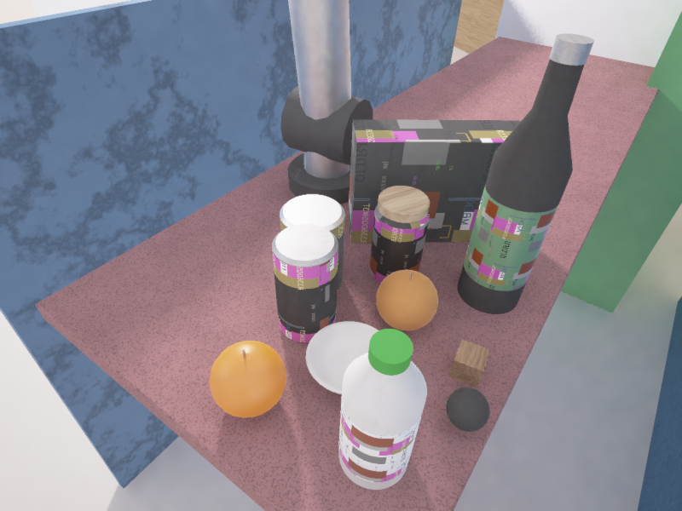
Question: So how far away from us is the ball at (467, 409) in this picture? Answer in a sentence.
Answer: The ball at (467, 409) lies at roughly 0.405 m from the camera.

Question: which one is more distant the surface at (238, 4) or the box at (424, 166)
Answer in a sentence.
Answer: Of the surface at (238, 4) and the box at (424, 166), the one with the larger depth is the surface at (238, 4).

Question: Taking the surface at (368, 421) as the reference, how far behind it is the bottle at (524, 187) in depth? Answer in a sentence.
Answer: The distance from the camera to the bottle at (524, 187) exceeds that to the surface at (368, 421) by 0.114 m.

Question: Which is closer to where the photo was taken from, the surface at (511, 254) or the surface at (664, 386)? Answer in a sentence.
Answer: Comparing the surface at (511, 254) and the surface at (664, 386), the smaller distance from the camera belongs to the surface at (511, 254).

Question: Which sits closer to the camera, the surface at (274, 372) or the surface at (124, 238), in this frame? Answer in a sentence.
Answer: Of the surface at (274, 372) and the surface at (124, 238), nearest the camera position is the surface at (274, 372).

Question: Does the gap between the lens and the surface at (338, 147) exceed 0.8 m?
Answer: Nope.

Question: Say how far the box at (424, 166) is from the bottle at (524, 187). Answer in a sentence.
Answer: The distance from the box at (424, 166) to the bottle at (524, 187) is 0.157 m.

Question: how far is it the ball at (467, 409) to the surface at (124, 238)
Answer in a sentence.
Answer: A string stretched from the ball at (467, 409) to the surface at (124, 238) would measure 0.650 m.

